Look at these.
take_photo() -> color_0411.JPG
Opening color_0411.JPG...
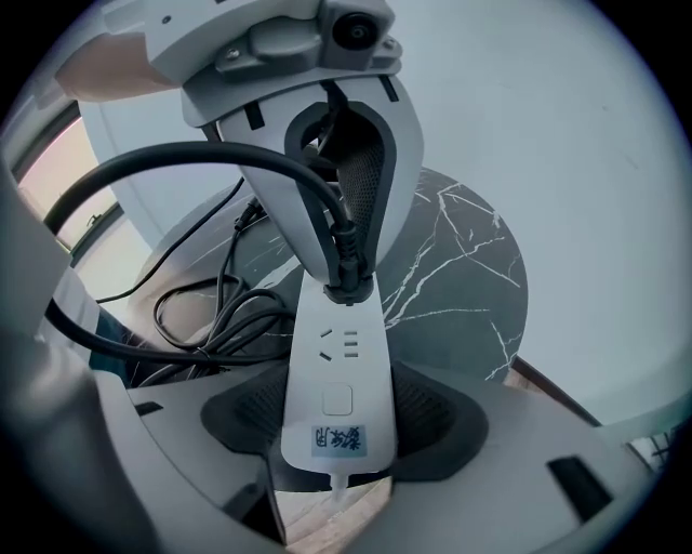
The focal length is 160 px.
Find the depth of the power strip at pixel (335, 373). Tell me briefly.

It's roughly 8.1 cm from the lens.

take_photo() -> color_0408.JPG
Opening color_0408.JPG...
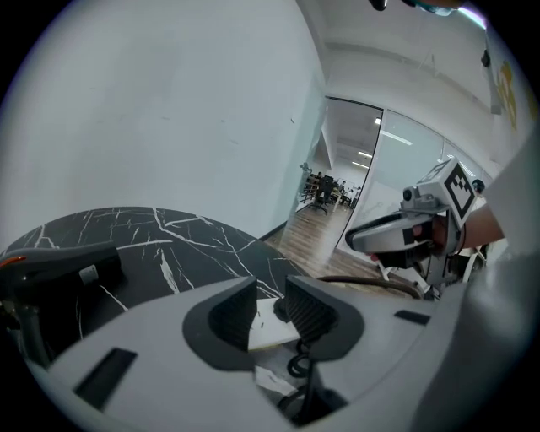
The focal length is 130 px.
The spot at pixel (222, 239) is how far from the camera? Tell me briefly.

Roughly 28.7 cm.

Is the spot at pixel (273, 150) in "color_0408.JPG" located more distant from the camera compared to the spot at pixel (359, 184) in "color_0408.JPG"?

No.

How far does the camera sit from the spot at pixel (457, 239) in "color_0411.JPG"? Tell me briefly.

I'd estimate 17.8 cm.

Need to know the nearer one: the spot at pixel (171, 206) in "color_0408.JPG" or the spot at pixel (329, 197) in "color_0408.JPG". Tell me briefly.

The spot at pixel (171, 206) in "color_0408.JPG" is the nearer one.

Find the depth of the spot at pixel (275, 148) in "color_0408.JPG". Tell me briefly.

It's about 94.6 cm away.

